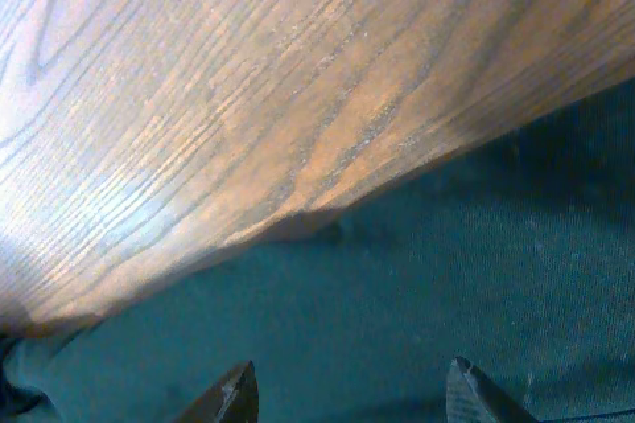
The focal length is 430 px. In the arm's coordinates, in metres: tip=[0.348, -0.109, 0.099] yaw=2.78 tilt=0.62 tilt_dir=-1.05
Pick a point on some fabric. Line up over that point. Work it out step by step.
Fabric: pixel (563, 262)
Going straight down, the gripper lands at: (469, 304)
Offset right in the picture ≈ 0.037 m
Offset up in the picture ≈ 0.021 m
Picture right, in the arm's axes = (cos(yaw), sin(yaw)) = (cos(2.78), sin(2.78)) = (-0.935, 0.354)
Picture up, in the arm's axes = (-sin(yaw), cos(yaw)) = (-0.354, -0.935)
Move = offset right · picture right + offset up · picture up = 0.037 · (-0.935, 0.354) + 0.021 · (-0.354, -0.935) = (-0.042, -0.007) m
Goal = tip + move = (0.348, -0.109) + (-0.042, -0.007) = (0.306, -0.116) m
Length of the move = √((-0.042)² + (-0.007)²) = 0.043 m
Lined up before moving (within 0.02 m)? 0.043 ≥ 0.02, so no
